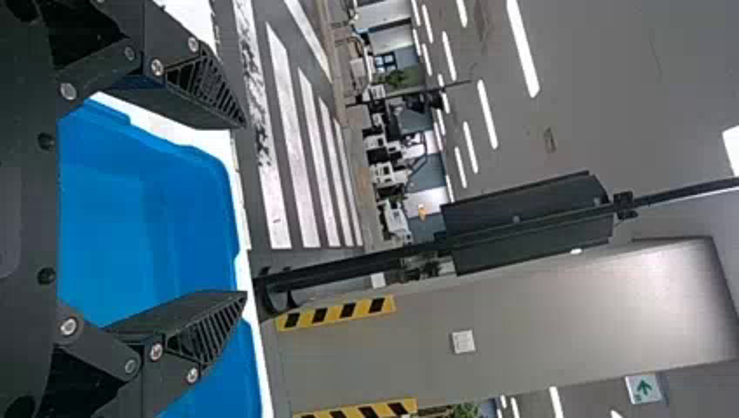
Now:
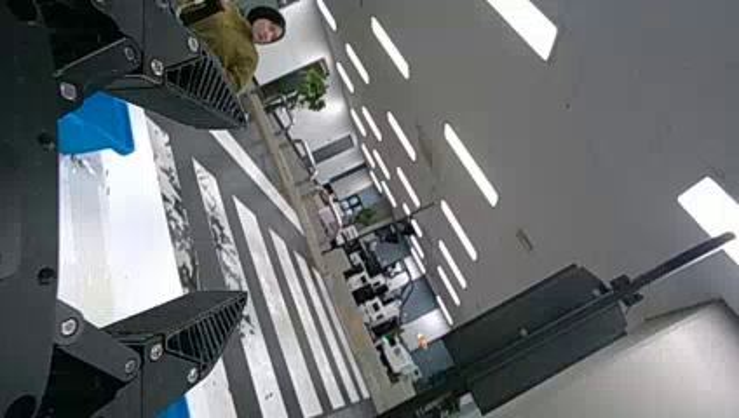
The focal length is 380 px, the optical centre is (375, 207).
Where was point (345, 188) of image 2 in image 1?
[383, 43]
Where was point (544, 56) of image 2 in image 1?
out of view
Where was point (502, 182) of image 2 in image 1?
[550, 73]
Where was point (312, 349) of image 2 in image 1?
[320, 192]
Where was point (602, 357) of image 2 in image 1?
[578, 259]
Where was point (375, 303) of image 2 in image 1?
[386, 167]
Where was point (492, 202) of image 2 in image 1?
[531, 94]
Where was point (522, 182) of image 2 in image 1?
[570, 78]
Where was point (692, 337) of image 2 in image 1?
[668, 261]
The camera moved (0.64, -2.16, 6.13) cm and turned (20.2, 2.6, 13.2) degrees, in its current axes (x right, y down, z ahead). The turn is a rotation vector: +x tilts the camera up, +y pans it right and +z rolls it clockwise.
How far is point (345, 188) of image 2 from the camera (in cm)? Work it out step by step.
Match in image 1: (383, 43)
Lens distortion: small
Corrected for the turn = (383, 43) rotated by (-20.2, -2.6, -13.2) degrees = (346, 189)
Disparity in x = 346 − 345 = 1 px, too small to triangulate
Depth ≈ 851.3 cm
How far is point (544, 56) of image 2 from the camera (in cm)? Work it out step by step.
Match in image 1: out of view, so can't triangulate
Depth ≈ 255.0 cm
